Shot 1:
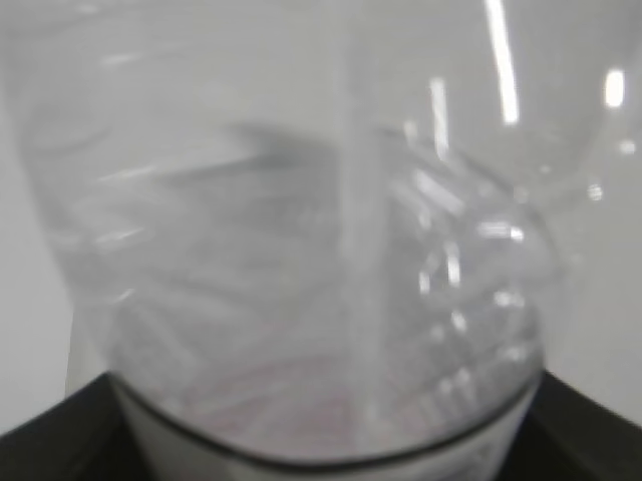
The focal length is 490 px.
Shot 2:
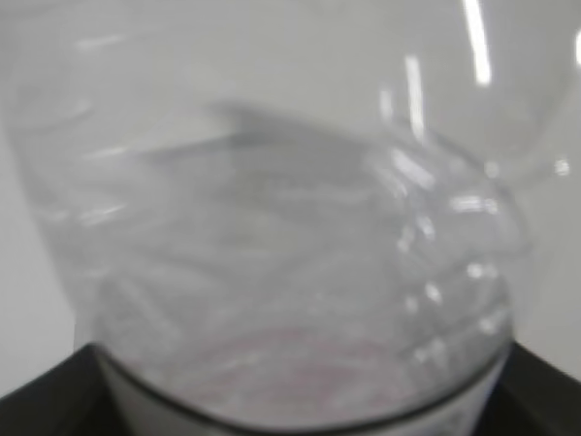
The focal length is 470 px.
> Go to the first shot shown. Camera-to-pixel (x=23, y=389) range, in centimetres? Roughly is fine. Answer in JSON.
{"result_cm": 22}
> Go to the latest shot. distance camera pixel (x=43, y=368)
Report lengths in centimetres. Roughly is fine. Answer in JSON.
{"result_cm": 24}
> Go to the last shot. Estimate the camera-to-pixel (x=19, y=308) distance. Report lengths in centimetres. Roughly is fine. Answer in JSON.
{"result_cm": 23}
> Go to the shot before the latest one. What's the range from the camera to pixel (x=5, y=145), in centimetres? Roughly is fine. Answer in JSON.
{"result_cm": 22}
